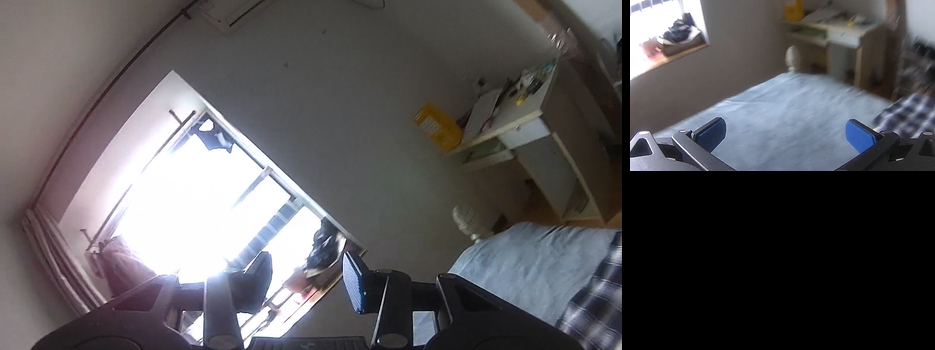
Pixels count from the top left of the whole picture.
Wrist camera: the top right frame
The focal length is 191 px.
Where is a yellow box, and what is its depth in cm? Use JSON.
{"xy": [791, 4], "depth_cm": 161.8}
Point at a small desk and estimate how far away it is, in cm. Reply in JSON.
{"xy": [848, 36], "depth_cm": 133.7}
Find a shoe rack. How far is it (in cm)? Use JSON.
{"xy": [931, 66], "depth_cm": 117.2}
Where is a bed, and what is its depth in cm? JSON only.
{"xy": [784, 111], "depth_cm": 83.9}
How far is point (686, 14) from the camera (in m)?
1.64
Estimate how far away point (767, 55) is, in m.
1.81
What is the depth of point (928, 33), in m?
1.24
